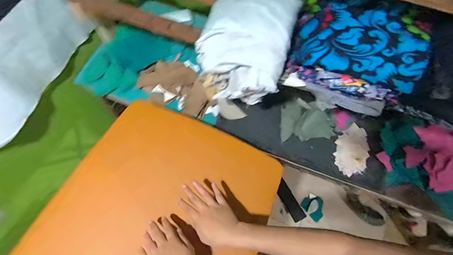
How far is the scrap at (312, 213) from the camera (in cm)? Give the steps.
Edge pixels: (304, 197), (322, 217)
Real size ≈ 13.8 cm
Size in pixels = sqrt((322 - 304)^2 + (217 - 197)^2) = 27 px
Focal length ≈ 250 px
Distance from the camera = focal length * real size / size in pixels = 250 * 13.8 / 27 = 127.8 cm
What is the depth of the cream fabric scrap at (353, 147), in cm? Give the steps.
Edge pixels: (352, 123), (351, 175)
Real size ≈ 15.7 cm
Size in pixels = sqrt((352 - 351)^2 + (175 - 123)^2) = 52 px
Distance from the camera = focal length * real size / size in pixels = 250 * 15.7 / 52 = 75.5 cm
